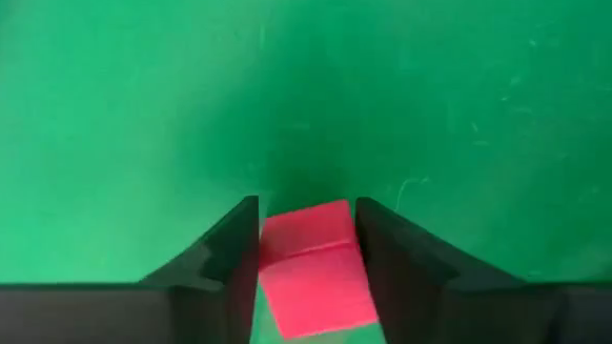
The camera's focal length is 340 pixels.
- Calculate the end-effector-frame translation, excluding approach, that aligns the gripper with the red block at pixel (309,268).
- Roughly 1 mm to the left and 5 mm down.
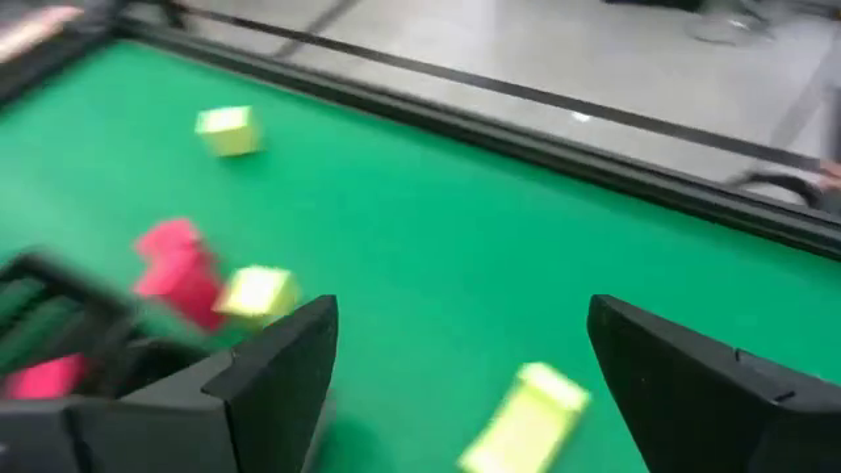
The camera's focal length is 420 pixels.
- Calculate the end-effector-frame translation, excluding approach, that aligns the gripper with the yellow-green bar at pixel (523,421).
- Roughly 38 mm to the right and 101 mm down.
